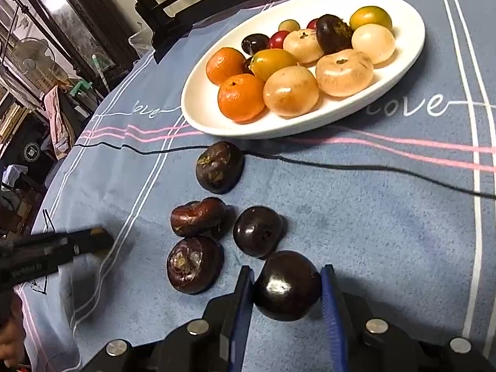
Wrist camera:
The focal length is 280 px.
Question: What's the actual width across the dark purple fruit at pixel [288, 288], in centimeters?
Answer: 2.7 cm

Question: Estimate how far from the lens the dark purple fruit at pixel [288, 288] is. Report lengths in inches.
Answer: 4.4 in

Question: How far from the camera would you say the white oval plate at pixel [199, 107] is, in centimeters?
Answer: 26.6 cm

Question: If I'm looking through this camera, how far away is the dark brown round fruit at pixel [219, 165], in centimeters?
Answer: 21.2 cm

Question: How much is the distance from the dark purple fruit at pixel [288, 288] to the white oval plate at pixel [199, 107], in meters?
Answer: 0.224 m

